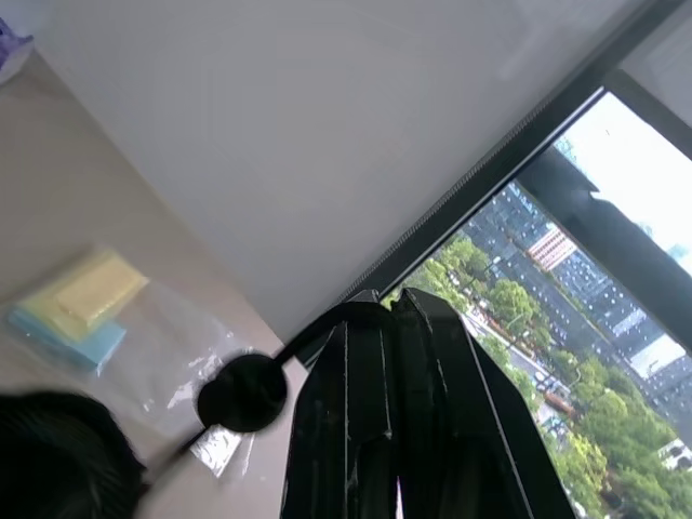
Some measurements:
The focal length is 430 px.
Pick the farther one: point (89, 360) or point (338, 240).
Point (338, 240)
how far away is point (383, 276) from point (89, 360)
527 mm
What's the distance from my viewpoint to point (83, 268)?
355 mm
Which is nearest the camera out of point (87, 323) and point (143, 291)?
Point (87, 323)
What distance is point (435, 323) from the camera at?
75 mm
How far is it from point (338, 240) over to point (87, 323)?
500 mm
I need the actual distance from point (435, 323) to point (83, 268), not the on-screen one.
364 mm
